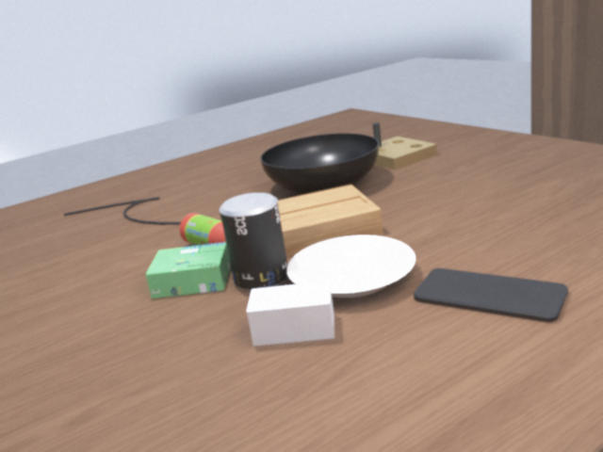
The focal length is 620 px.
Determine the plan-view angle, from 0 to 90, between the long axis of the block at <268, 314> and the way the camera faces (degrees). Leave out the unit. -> 85
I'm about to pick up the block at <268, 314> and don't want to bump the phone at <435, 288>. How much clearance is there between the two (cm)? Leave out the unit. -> 9.4
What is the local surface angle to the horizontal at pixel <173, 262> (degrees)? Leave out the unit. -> 0
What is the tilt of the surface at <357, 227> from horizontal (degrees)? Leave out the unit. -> 90
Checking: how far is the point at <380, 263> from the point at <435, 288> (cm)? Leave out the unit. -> 10.6
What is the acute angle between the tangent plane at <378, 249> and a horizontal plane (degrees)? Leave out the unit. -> 35
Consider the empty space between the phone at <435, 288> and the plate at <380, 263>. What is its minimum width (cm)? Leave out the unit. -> 2.1
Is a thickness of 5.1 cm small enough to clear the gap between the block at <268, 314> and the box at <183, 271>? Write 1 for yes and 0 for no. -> 1
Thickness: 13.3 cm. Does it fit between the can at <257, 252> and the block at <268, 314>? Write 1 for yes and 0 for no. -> 0
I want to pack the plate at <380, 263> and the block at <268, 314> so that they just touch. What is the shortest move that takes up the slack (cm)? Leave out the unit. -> 0.7
